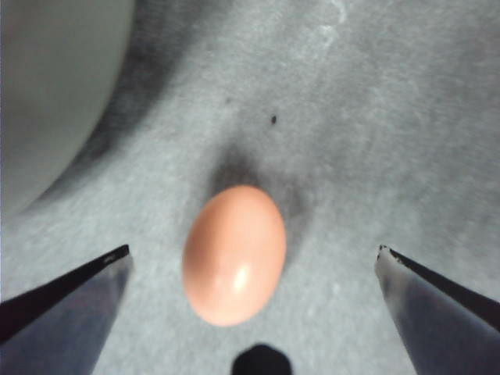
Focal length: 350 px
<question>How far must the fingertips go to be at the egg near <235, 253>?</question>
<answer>About 0.4 in straight-line.</answer>
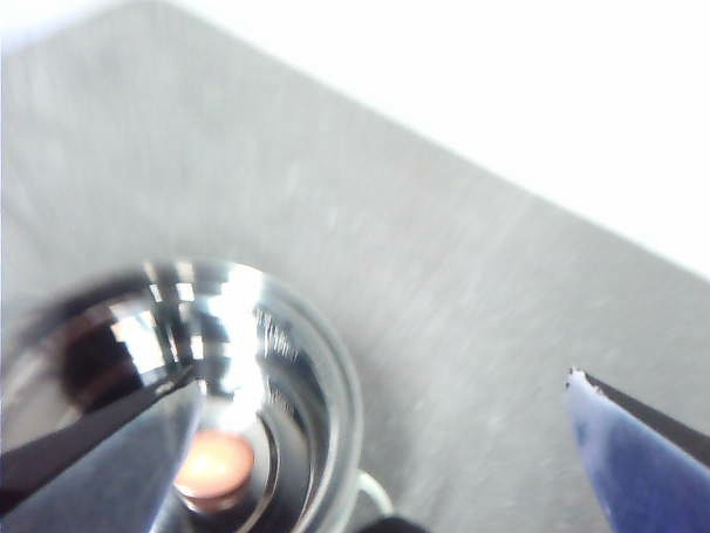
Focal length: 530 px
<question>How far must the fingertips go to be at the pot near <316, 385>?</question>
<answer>About 9.8 in straight-line.</answer>
